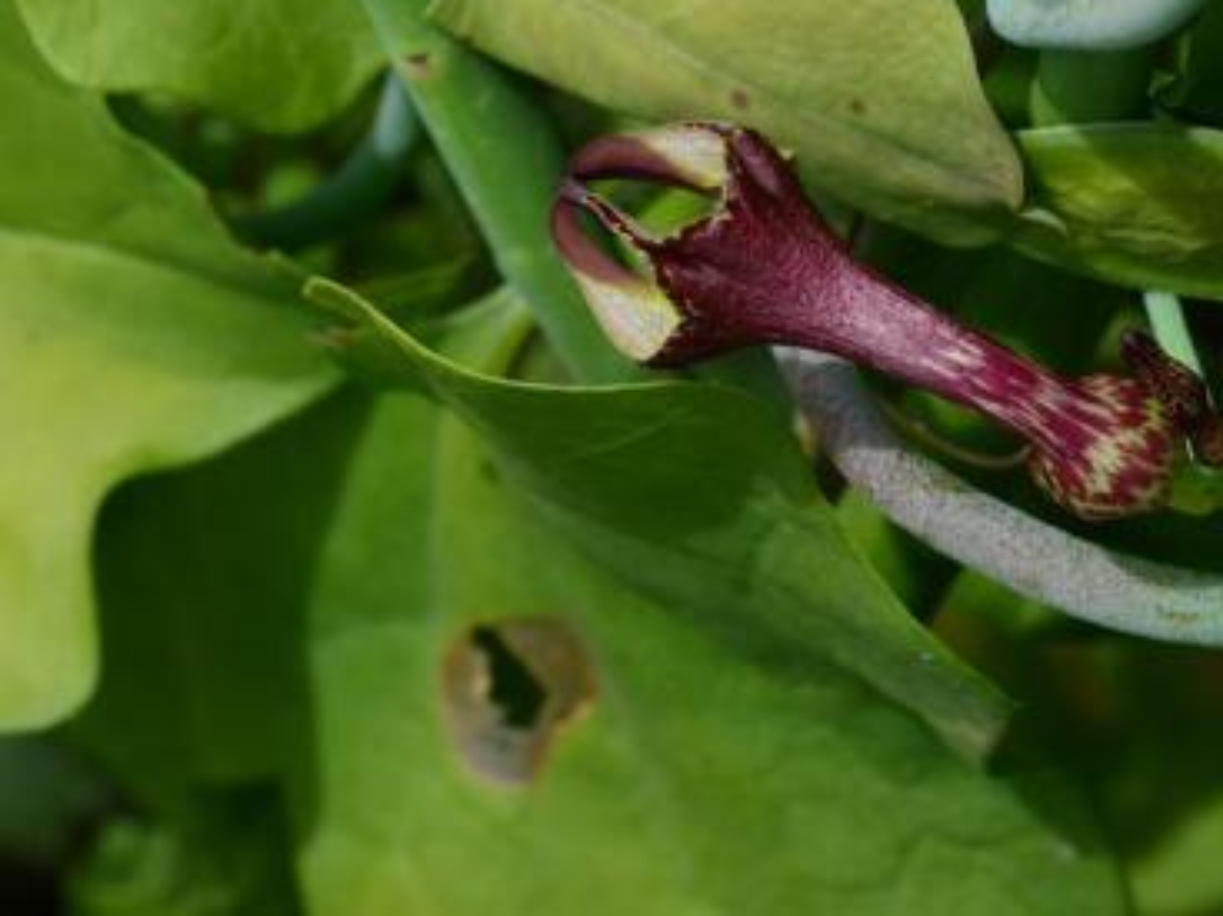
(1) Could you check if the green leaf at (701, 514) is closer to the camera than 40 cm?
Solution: Yes.
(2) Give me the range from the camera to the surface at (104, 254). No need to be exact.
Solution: About 22 cm.
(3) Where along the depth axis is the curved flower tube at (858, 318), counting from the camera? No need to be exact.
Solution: About 17 cm.
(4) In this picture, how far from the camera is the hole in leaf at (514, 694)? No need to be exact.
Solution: About 23 cm.
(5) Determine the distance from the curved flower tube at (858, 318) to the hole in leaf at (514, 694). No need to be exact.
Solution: About 6 cm.
